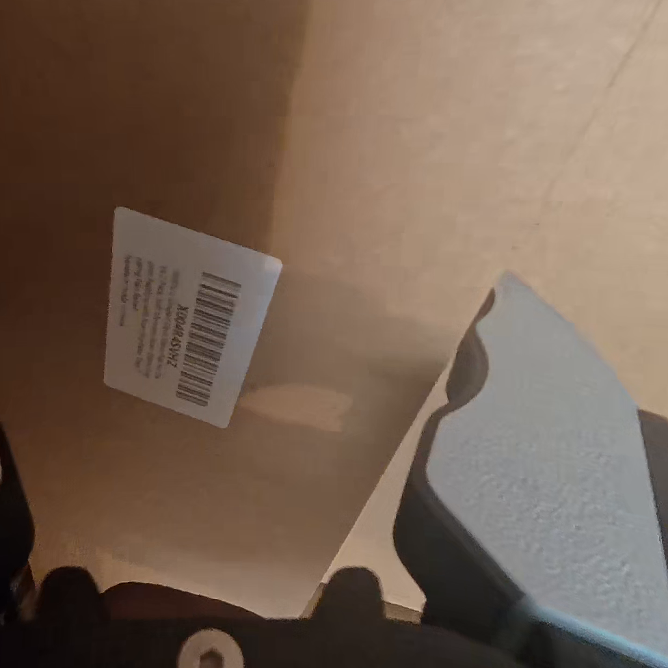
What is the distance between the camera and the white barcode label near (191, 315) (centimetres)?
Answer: approx. 10.2 cm
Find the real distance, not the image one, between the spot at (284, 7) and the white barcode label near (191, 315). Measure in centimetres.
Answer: approx. 5.7 cm
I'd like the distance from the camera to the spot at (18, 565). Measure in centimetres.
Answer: approx. 7.1 cm
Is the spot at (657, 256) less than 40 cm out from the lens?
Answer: yes
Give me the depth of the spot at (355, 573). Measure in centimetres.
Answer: approx. 6.5 cm
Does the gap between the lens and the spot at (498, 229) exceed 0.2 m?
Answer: no
